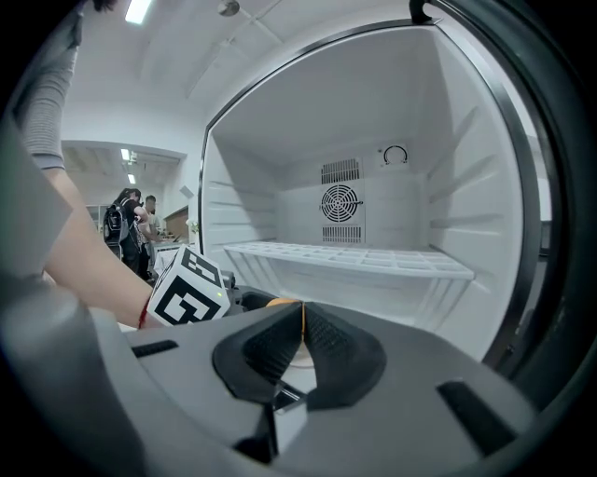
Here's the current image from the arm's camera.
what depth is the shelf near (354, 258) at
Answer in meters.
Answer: 0.154 meters.
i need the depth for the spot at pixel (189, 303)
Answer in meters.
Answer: 0.097 meters.
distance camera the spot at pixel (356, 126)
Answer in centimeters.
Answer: 20.7 centimeters.
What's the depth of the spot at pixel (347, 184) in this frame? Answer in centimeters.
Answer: 28.9 centimeters.
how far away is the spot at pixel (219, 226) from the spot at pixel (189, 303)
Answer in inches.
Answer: 7.4 inches.
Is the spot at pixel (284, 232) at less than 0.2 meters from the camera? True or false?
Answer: False.
